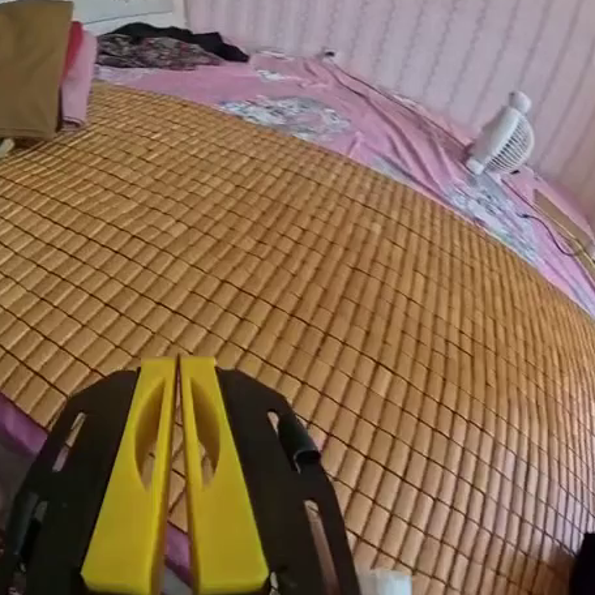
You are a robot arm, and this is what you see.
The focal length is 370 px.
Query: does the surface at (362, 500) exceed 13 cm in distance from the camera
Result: Yes
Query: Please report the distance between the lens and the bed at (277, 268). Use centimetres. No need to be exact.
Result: 47 cm.
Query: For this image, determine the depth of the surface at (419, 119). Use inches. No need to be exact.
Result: Depth: 49 in.
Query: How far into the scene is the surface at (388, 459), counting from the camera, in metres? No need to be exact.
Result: About 0.34 m.
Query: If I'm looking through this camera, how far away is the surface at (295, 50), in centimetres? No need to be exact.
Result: The surface at (295, 50) sits about 152 cm away.
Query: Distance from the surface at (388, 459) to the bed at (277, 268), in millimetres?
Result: Around 260 mm.
